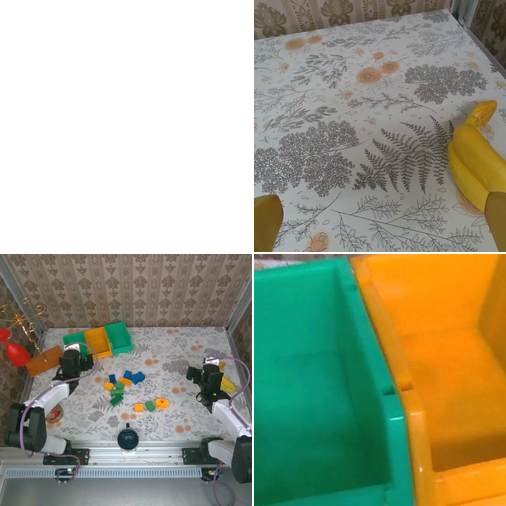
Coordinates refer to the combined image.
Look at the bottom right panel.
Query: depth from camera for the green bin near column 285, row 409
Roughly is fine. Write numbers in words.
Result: thirty-one centimetres
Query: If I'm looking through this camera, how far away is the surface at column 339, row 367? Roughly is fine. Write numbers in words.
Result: thirty-four centimetres
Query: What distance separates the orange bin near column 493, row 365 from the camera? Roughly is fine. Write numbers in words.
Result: thirty-five centimetres
